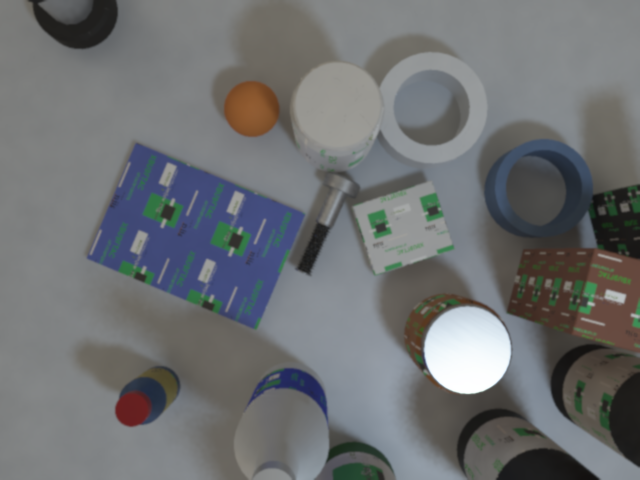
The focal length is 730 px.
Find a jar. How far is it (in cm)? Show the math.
Position in the image: (458, 343)
Opposite edges: (425, 375), (492, 309)
Apparent size = sqrt((492 - 425)^2 + (375 - 309)^2) = 94 px
Real size ≈ 8.4 cm
Depth = focal length * real size / apparent size = 730 * 8.4 / 94 = 65.2 cm
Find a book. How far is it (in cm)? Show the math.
Position in the image: (196, 236)
Opposite edges: (111, 200), (280, 271)
Apparent size = sqrt((280 - 111)^2 + (271 - 200)^2) = 183 px
Real size ≈ 19.1 cm
Depth = focal length * real size / apparent size = 730 * 19.1 / 183 = 76.2 cm
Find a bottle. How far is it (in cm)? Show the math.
Position in the image: (147, 396)
Opposite edges: (131, 381), (162, 412)
Apparent size = sqrt((162 - 131)^2 + (412 - 381)^2) = 44 px
Real size ≈ 4.1 cm
Depth = focal length * real size / apparent size = 730 * 4.1 / 44 = 68.0 cm
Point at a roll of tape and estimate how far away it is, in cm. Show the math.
Position in the image: (460, 90)
Opposite edges: (429, 168), (436, 52)
Apparent size = sqrt((436 - 429)^2 + (168 - 52)^2) = 116 px
Real size ≈ 11.5 cm
Depth = focal length * real size / apparent size = 730 * 11.5 / 116 = 72.4 cm
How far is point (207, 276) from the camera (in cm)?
76.2
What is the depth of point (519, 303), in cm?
73.2
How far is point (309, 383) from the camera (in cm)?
67.9
